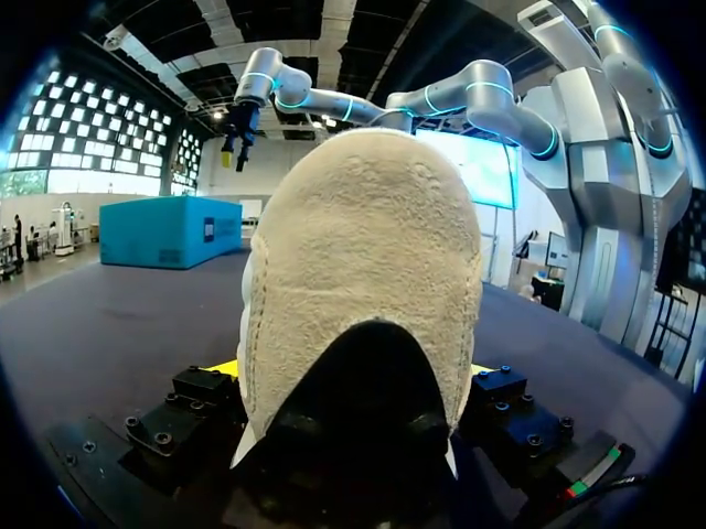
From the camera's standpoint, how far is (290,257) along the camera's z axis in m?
0.050

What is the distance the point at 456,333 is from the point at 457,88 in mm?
646

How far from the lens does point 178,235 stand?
1.113ft

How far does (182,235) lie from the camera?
0.343 m

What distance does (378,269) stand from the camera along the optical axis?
4.9cm

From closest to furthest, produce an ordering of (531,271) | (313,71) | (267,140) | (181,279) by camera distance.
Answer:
(181,279)
(531,271)
(313,71)
(267,140)

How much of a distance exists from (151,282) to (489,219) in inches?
139.81

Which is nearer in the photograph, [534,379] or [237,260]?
[534,379]

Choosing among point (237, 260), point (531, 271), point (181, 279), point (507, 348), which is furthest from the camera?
point (531, 271)

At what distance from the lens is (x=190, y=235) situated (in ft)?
1.196

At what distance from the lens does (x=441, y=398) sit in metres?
0.047

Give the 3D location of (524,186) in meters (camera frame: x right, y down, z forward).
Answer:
(2.407, -1.153, 2.410)

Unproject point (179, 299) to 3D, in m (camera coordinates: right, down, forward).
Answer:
(-0.210, 0.036, 0.228)

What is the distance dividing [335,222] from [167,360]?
0.164 meters

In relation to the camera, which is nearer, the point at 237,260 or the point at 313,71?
the point at 237,260

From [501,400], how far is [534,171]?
0.752m

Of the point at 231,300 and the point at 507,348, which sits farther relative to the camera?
the point at 231,300

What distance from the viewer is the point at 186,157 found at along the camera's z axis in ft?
15.841

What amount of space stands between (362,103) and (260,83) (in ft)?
1.127

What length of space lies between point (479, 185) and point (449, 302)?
2.189 metres

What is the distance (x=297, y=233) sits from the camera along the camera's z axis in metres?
0.050

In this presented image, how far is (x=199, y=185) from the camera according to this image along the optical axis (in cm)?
520.1

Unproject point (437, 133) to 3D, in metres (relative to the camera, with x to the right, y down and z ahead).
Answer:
(0.800, -1.254, 1.775)
